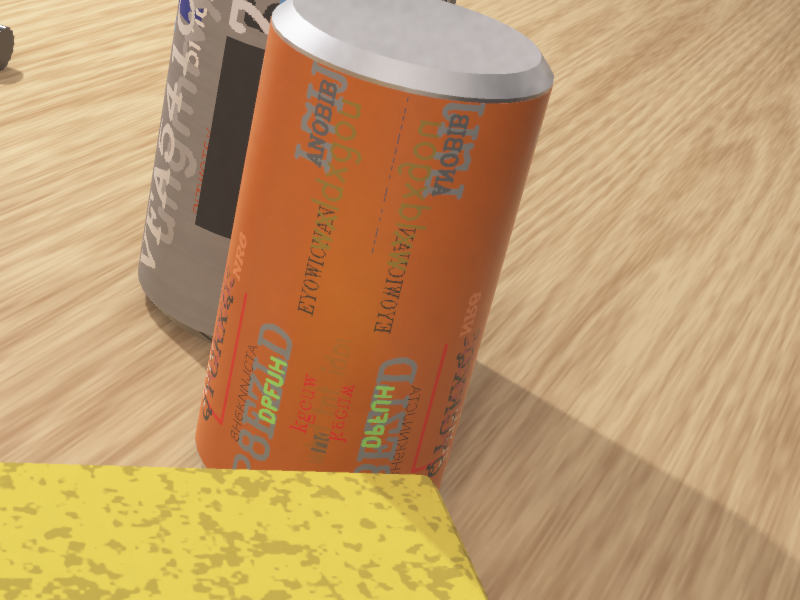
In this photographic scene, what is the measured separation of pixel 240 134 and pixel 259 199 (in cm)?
6.9

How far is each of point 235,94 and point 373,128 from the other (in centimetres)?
9.4

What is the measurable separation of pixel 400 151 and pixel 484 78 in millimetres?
24

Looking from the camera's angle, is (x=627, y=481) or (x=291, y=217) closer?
(x=291, y=217)

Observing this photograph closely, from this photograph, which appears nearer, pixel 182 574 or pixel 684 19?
pixel 182 574

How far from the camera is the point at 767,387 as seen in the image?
1.561 feet

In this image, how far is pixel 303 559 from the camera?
0.896ft

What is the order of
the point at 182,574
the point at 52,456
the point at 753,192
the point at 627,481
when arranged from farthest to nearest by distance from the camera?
the point at 753,192
the point at 627,481
the point at 52,456
the point at 182,574

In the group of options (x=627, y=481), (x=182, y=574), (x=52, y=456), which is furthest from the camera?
(x=627, y=481)

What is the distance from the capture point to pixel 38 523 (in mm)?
265

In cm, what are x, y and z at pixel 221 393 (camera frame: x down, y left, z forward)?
(2.3, 4.4, 34.5)

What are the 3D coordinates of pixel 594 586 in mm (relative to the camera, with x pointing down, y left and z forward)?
(72, -49, 355)

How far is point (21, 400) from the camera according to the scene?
1.221 feet

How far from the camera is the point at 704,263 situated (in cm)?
56.2

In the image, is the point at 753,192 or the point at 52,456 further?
the point at 753,192

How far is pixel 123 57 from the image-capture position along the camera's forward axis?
62.7 centimetres

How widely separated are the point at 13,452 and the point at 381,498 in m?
0.107

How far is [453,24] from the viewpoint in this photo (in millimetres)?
330

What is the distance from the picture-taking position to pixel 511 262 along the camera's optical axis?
1.710 ft

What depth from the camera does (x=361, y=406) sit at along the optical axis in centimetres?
32.9

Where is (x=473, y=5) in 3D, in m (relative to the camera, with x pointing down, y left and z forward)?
(-0.176, -0.044, 0.844)

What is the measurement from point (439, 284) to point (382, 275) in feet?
0.046

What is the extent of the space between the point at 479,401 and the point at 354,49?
15.6 centimetres
